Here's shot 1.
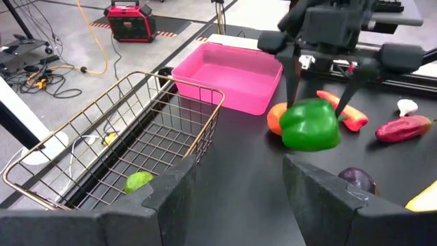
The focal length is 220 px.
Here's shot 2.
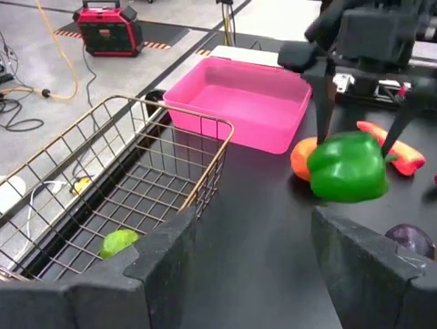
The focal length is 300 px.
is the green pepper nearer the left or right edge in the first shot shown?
right
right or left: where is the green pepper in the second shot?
right
